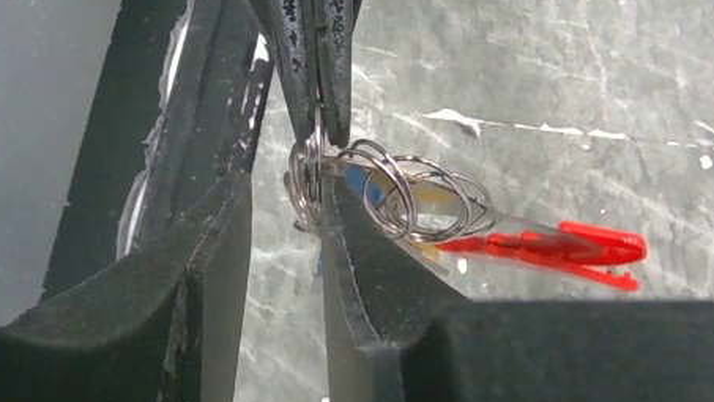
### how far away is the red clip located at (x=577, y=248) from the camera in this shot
368 mm

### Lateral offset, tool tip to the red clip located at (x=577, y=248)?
150 mm right

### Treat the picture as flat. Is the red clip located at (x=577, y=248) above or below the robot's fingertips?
below

